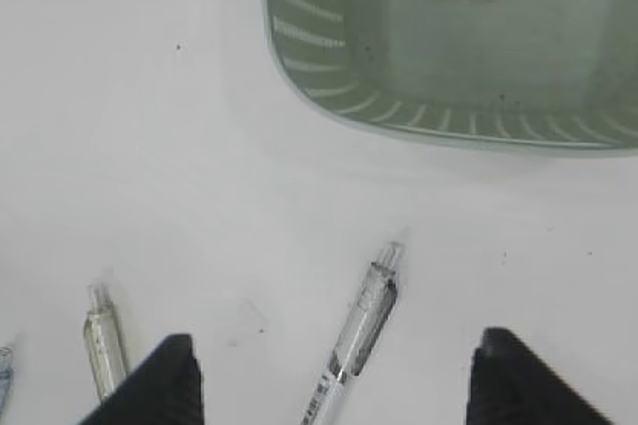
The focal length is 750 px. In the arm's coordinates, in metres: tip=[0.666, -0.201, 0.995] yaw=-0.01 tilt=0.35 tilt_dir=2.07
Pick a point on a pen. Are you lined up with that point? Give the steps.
Pen: at (376, 296)
Spot straight below the gripper: (402, 195)
Offset right in the image ≈ -0.010 m
Offset up in the image ≈ -0.042 m
Image right, in the arm's axes = (cos(yaw), sin(yaw)) = (cos(-0.01), sin(-0.01)) = (1.000, -0.010)
Image up, in the arm's axes = (-sin(yaw), cos(yaw)) = (0.010, 1.000)
Move = offset right × image right + offset up × image up = -0.010 × (1.000, -0.010) + (-0.042) × (0.010, 1.000) = (-0.010, -0.042) m
Goal = tip + move = (0.666, -0.201) + (-0.010, -0.042) = (0.656, -0.243) m
Length of the move = √((-0.010)² + (-0.042)²) = 0.043 m
Lined up (within 0.02 m)? 0.043 ≥ 0.02, so no
